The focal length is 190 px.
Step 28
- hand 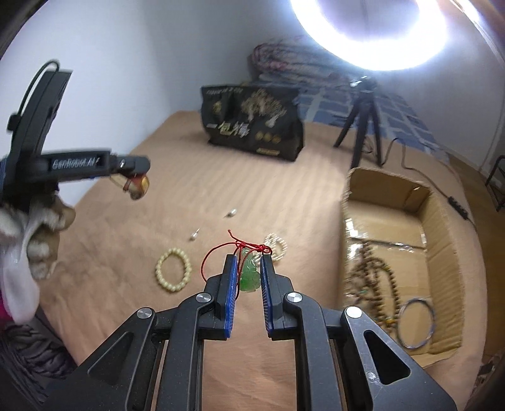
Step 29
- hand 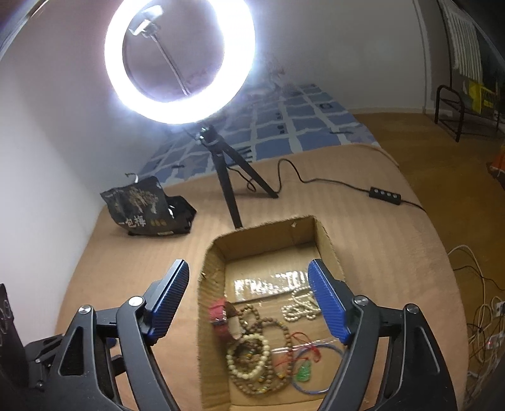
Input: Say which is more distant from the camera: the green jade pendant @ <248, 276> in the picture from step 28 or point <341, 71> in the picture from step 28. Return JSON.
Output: {"estimate": "point <341, 71> in the picture from step 28"}
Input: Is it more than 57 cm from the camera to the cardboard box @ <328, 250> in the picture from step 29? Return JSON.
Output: {"estimate": false}
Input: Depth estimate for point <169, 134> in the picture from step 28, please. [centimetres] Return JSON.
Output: {"estimate_cm": 53.5}
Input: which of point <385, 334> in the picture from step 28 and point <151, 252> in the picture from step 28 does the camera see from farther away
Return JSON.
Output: {"estimate": "point <151, 252> in the picture from step 28"}
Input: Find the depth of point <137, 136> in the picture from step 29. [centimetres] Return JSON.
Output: {"estimate_cm": 85.5}
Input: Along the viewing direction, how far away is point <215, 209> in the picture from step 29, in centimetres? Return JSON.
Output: {"estimate_cm": 44.5}
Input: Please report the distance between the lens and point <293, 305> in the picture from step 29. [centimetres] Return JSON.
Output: {"estimate_cm": 23.9}
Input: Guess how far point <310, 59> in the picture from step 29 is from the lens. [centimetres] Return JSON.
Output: {"estimate_cm": 104.6}
